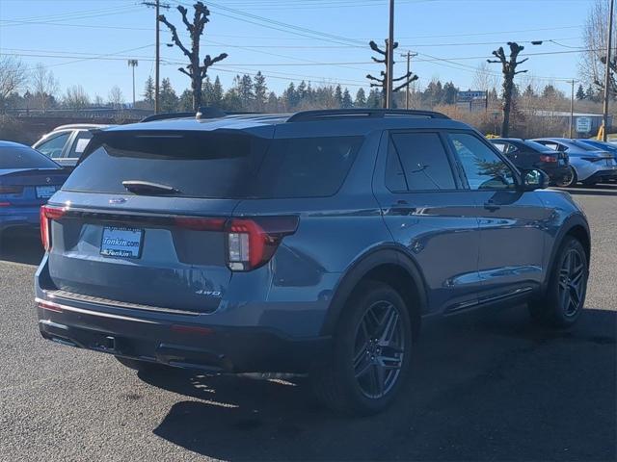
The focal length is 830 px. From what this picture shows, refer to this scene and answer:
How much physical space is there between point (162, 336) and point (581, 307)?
4535 mm

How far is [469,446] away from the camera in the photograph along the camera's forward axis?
4.62m

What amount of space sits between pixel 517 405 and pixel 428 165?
1.72 meters

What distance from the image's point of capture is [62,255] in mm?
5027

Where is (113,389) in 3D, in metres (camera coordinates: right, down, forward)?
(-1.34, 1.09, 5.65)

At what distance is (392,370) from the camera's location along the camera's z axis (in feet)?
17.5

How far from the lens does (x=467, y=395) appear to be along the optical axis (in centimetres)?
549

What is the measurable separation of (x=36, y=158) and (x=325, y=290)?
850 cm

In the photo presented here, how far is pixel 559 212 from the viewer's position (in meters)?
7.07

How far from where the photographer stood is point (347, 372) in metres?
4.84

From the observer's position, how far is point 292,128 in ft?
16.0

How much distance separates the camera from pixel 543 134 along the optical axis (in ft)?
259

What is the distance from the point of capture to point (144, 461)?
442 cm

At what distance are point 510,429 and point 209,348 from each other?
6.11ft

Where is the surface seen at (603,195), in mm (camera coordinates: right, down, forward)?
(7963, -951, 22312)

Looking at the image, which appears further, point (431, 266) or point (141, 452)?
point (431, 266)

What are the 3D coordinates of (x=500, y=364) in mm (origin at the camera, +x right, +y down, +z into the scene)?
(1453, 1009, 6234)

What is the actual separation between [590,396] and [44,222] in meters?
3.74

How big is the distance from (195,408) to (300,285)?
1.35 m

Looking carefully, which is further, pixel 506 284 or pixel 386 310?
pixel 506 284

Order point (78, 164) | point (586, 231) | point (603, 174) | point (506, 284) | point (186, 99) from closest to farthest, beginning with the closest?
point (78, 164) < point (506, 284) < point (586, 231) < point (603, 174) < point (186, 99)

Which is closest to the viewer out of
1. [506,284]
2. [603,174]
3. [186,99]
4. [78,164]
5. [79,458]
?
[79,458]
